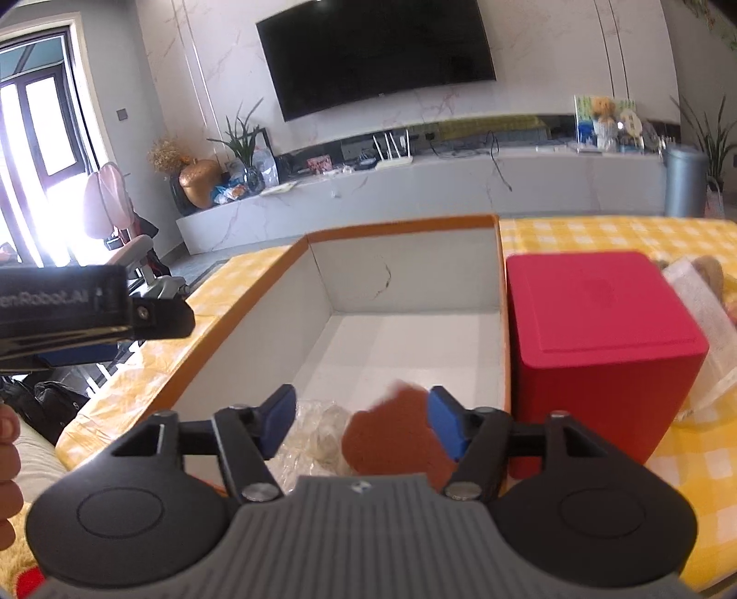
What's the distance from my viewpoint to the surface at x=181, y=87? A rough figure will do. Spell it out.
one hundred sixty-six centimetres

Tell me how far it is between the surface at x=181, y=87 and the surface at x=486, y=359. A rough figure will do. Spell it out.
two hundred forty centimetres

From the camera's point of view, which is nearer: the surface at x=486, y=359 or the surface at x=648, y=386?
the surface at x=648, y=386

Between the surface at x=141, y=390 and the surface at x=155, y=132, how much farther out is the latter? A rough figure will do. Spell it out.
one hundred forty-eight centimetres

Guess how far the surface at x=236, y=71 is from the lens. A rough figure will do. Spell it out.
one hundred fifty-five centimetres

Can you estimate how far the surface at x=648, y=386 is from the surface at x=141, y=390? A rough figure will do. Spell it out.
fifty centimetres

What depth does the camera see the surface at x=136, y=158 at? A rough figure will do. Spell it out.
one hundred seventy-seven centimetres

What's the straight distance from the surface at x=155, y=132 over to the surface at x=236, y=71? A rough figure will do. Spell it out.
seventy-eight centimetres

